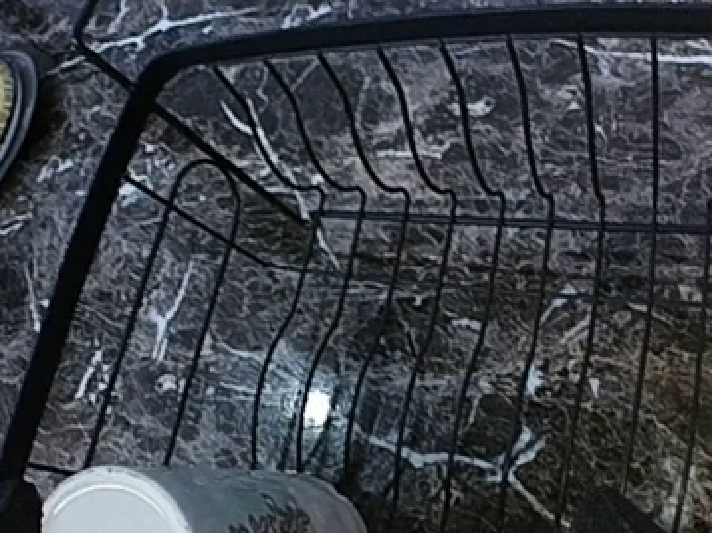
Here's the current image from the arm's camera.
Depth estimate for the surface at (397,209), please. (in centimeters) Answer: 39.2 cm.
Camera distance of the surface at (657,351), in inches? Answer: 12.1 in.
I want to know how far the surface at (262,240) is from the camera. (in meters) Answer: 0.423 m.
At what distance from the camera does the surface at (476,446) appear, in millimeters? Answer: 329 mm.
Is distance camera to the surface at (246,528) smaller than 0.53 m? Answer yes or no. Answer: Yes.
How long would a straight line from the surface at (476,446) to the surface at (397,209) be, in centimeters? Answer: 14.3 cm.
